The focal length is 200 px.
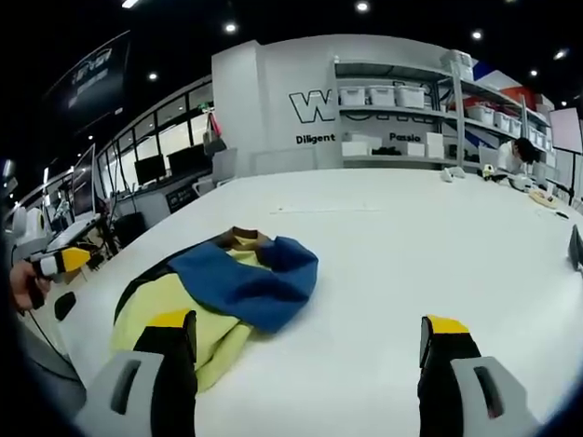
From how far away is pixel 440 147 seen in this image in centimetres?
173.5

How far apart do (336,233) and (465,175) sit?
3.028ft

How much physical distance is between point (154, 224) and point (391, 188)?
97.89 inches

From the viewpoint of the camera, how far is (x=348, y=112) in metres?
2.264

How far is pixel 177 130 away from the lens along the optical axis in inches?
129.58

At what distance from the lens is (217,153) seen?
2298 millimetres

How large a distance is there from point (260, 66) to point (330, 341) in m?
3.055

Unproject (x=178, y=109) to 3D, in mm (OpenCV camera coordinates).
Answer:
(-2365, -2255, 3110)

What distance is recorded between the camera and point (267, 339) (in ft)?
0.592

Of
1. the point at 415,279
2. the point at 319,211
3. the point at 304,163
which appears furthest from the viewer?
the point at 304,163

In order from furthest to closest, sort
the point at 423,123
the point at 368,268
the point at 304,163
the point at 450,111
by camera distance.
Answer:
the point at 423,123, the point at 450,111, the point at 304,163, the point at 368,268

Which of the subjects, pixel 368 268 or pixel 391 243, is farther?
pixel 391 243

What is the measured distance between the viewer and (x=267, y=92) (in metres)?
2.393

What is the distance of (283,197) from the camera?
658 mm

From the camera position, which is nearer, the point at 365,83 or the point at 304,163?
the point at 304,163

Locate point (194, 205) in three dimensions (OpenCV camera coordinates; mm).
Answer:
(-409, -57, 755)

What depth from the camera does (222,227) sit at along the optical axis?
48.6 cm

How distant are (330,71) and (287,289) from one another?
2918 mm

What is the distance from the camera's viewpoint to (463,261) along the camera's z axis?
22.4cm

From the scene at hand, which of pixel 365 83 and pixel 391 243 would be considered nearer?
pixel 391 243

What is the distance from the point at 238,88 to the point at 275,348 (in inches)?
113.99

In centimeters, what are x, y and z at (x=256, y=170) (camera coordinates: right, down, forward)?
(-22.8, -30.8, 123.8)

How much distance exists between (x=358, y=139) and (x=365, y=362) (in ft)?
7.486
